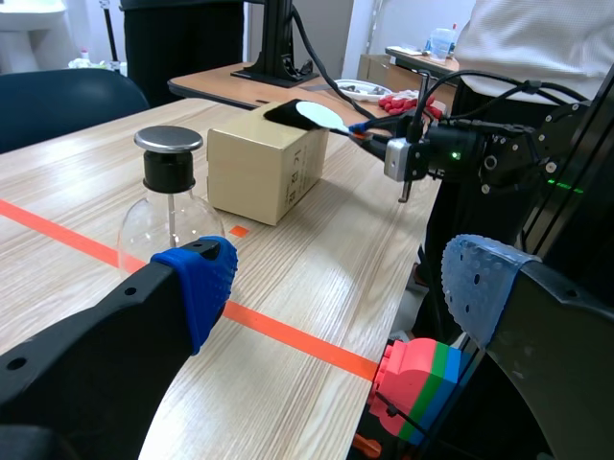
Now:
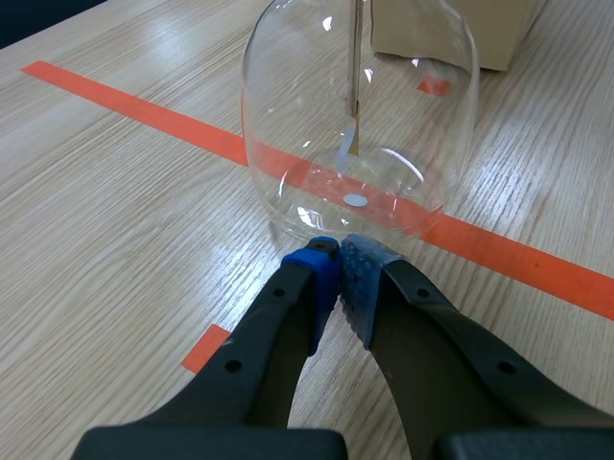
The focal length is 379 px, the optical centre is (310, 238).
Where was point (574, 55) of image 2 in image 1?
[313, 220]
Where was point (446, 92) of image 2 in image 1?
[245, 235]
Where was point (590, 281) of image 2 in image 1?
[278, 325]
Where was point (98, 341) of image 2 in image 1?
hidden
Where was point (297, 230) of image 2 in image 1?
hidden
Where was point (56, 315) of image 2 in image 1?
out of view
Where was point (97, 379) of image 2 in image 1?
hidden
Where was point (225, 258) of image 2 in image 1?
hidden
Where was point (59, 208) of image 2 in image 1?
out of view
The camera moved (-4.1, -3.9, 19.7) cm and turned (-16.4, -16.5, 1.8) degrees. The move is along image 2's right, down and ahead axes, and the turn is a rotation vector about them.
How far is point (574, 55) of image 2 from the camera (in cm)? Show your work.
In image 1: (313, 220)
Lens distortion: small
With the camera's turn undone = (313, 220) rotated by (16.4, 16.5, -1.8) degrees = (427, 100)
Disparity in x = 427 - 574 = -147 px
Pixels from centre = 427 - 310 = 117 px
Depth = (focal length * move right - pixels from centre * move ahead) / disparity = (379 * (-4.1) - 117 * 19.7) / (-147) = (-1553.9 - 2304.9) / (-147) = -3858.8 / (-147) = 26.3 cm
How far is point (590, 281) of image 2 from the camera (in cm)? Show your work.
In image 1: (278, 325)
Lens distortion: small
With the camera's turn undone = (278, 325) rotated by (16.4, 16.5, -1.8) degrees = (390, 214)
Disparity in x = 390 - 590 = -200 px
Pixels from centre = 390 - 310 = 80 px
Depth = (focal length * move right - pixels from centre * move ahead) / disparity = (379 * (-4.1) - 80 * 19.7) / (-200) = (-1553.9 - 1576) / (-200) = -3129.9 / (-200) = 15.6 cm
